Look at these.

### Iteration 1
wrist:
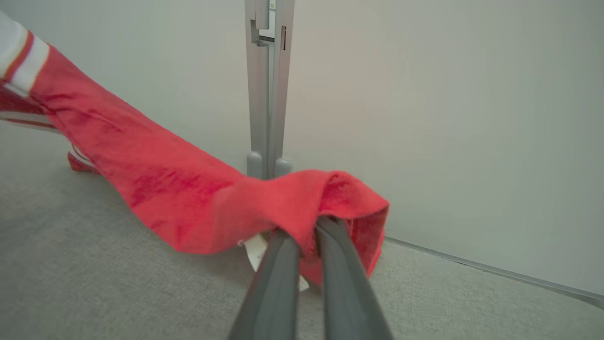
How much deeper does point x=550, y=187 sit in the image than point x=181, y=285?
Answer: 9.4 inches
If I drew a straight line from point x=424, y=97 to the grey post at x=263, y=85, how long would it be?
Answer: 11.3 inches
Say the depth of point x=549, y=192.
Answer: 16.7 inches

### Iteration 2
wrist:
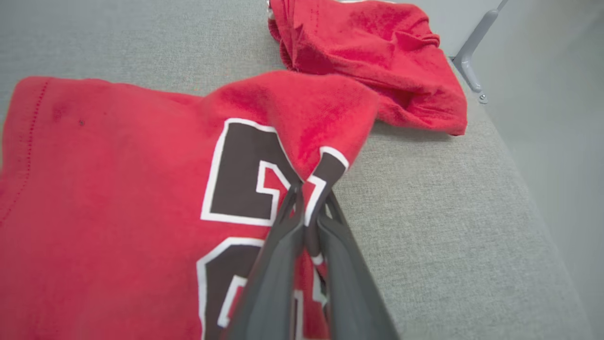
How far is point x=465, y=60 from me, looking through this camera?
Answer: 30.4 inches
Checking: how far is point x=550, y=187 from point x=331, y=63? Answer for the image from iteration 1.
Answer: 18.3 inches

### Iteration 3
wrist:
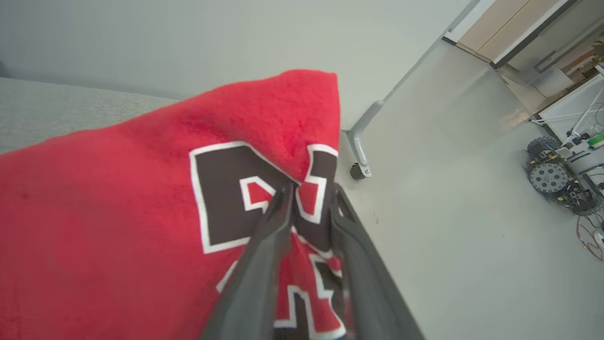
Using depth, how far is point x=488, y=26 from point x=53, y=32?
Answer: 150.4 inches
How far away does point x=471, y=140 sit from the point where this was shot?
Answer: 60.3 inches

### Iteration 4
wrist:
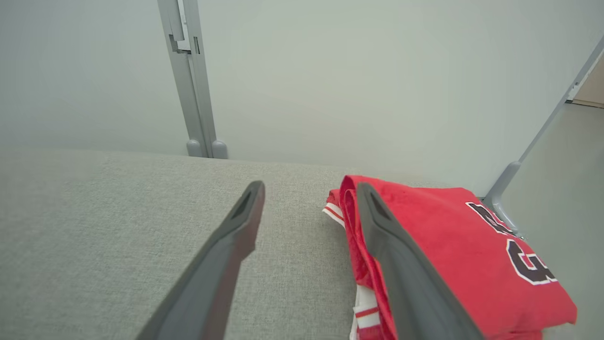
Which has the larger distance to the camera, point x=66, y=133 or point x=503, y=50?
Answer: point x=66, y=133
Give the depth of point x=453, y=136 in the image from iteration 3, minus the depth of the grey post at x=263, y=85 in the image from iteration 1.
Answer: 39.5 inches
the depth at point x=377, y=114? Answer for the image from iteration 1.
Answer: 16.6 inches
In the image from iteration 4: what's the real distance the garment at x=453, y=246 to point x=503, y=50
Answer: 23.8 inches
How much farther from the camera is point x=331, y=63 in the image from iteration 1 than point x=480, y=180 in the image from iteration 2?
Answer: 8.1 inches
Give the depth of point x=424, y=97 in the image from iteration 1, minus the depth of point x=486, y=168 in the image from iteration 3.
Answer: -39.8 inches
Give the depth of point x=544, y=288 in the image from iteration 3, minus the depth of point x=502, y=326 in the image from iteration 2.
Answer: 34.0 inches
